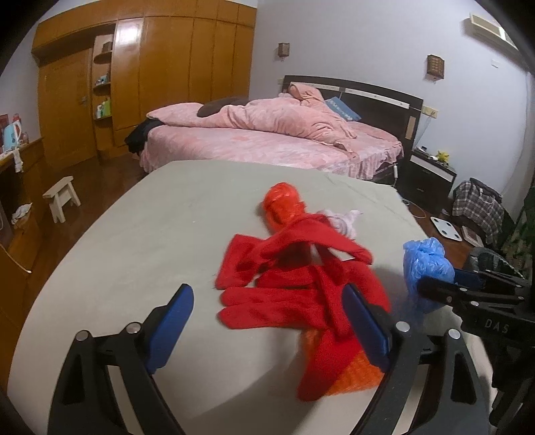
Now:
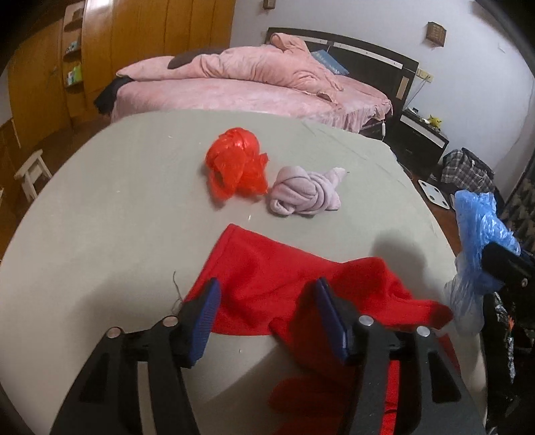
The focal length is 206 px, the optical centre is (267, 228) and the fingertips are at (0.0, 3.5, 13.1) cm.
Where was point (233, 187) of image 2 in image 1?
[288, 224]
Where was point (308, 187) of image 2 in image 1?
[335, 223]
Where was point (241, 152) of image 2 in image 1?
[291, 200]
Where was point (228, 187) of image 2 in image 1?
[284, 224]
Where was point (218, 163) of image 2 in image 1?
[275, 207]
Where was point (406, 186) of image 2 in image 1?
[411, 223]
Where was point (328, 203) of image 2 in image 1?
[348, 234]
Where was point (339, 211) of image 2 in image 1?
[355, 240]
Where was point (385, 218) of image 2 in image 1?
[391, 247]
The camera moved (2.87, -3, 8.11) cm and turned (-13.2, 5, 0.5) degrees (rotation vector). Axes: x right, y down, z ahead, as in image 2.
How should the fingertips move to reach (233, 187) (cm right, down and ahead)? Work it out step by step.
Same point in image 1: (288, 224)
Lens distortion: small
Without the rotation = (288, 224) rotated by (13.2, -5, -0.5) degrees = (270, 175)
Shift in x = 270 - 233 = 37 px
Pixels from centre = 270 - 267 = 3 px
Depth = (focal length × move right - pixels from centre × move ahead) / shift = (206 × 2.87 - 3 × 8.11) / 37 = (591.22 - 24.33) / 37 = 566.89 / 37 = 15.3 cm
Right of the camera = (x - centre x) × depth / focal length = (233 - 267) × 15.3 / 206 = -2.5 cm
Down from the camera = (y - centre y) × depth / focal length = (187 - 228) × 15.3 / 206 = -3.0 cm
From the fingertips = (right, down, depth) - fingertips = (-2.5, -3.0, 15.3) - (0.0, 3.5, 13.1) = (-2.5, -6.5, 2.2) cm
Between the fingers? no
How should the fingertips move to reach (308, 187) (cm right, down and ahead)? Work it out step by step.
Same point in image 1: (335, 223)
Lens distortion: small
Without the rotation = (335, 223) rotated by (13.2, -5, -0.5) degrees = (317, 175)
Shift in y = 175 - 187 = -12 px
Pixels from centre = 175 - 228 = -53 px
Depth = (focal length × move down - pixels from centre × move ahead) / shift = (206 × (-3) - (-53) × 8.11) / (-12) = (-618 - (-429.83)) / (-12) = -188.17 / (-12) = 15.7 cm
Right of the camera = (x - centre x) × depth / focal length = (308 - 267) × 15.7 / 206 = 3.1 cm
Down from the camera = (y - centre y) × depth / focal length = (187 - 228) × 15.7 / 206 = -3.1 cm
From the fingertips = (right, down, depth) - fingertips = (3.1, -3.1, 15.7) - (0.0, 3.5, 13.1) = (3.1, -6.6, 2.6) cm
Between the fingers? no
